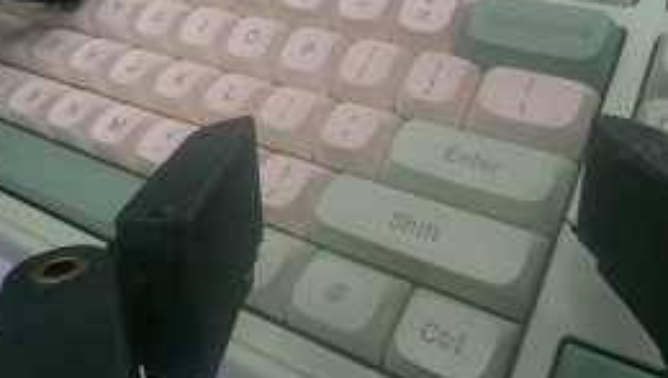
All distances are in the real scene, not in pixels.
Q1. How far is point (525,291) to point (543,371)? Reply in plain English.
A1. The distance is about 0.015 m.

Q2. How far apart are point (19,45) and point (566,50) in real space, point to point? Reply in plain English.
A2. 0.172 m or so.

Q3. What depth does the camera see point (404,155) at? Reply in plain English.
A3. Its depth is about 0.124 m.

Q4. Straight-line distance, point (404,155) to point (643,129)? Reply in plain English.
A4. Approximately 0.052 m.

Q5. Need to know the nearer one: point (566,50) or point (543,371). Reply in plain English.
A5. Pretty sure it's point (543,371).

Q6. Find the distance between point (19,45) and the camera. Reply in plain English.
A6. Depth: 0.191 m.

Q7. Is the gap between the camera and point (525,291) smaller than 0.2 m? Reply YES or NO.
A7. YES

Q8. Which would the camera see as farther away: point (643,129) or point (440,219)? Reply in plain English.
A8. Point (440,219) is further away.

